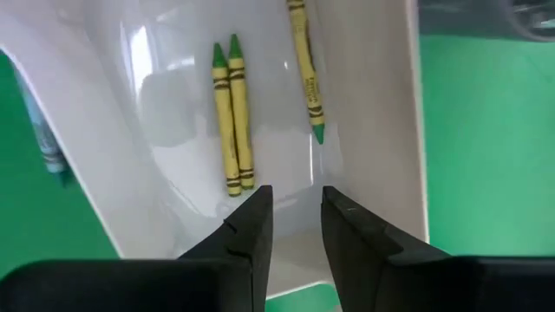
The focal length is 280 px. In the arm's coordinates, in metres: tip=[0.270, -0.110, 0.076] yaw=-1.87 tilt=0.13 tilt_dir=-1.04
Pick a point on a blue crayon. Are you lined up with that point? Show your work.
Blue crayon: pixel (53, 156)
Going straight down, the gripper lands at: (282, 151)
Offset right in the image ≈ -0.134 m
Offset up in the image ≈ 0.001 m
Image right, in the arm's axes = (cos(yaw), sin(yaw)) = (cos(-1.87), sin(-1.87)) = (-0.295, -0.956)
Image up, in the arm's axes = (-sin(yaw), cos(yaw)) = (0.956, -0.295)
Move = offset right × image right + offset up × image up = -0.134 × (-0.295, -0.956) + 0.001 × (0.956, -0.295) = (0.040, 0.128) m
Goal = tip + move = (0.270, -0.110) + (0.040, 0.128) = (0.310, 0.018) m
Length of the move = √(0.040² + 0.128²) = 0.134 m
Lined up (within 0.02 m)? 0.134 ≥ 0.02, so no
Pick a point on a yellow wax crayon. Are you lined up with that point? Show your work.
Yellow wax crayon: pixel (297, 16)
Going straight down, the gripper lands at: (282, 151)
Offset right in the image ≈ 0.006 m
Offset up in the image ≈ 0.079 m
Image right, in the arm's axes = (cos(yaw), sin(yaw)) = (cos(-1.87), sin(-1.87)) = (-0.295, -0.956)
Image up, in the arm's axes = (-sin(yaw), cos(yaw)) = (0.956, -0.295)
Move = offset right × image right + offset up × image up = 0.006 × (-0.295, -0.956) + 0.079 × (0.956, -0.295) = (0.074, -0.029) m
Goal = tip + move = (0.270, -0.110) + (0.074, -0.029) = (0.344, -0.139) m
Length of the move = √(0.074² + (-0.029)²) = 0.079 m
Lined up (within 0.02 m)? 0.079 ≥ 0.02, so no
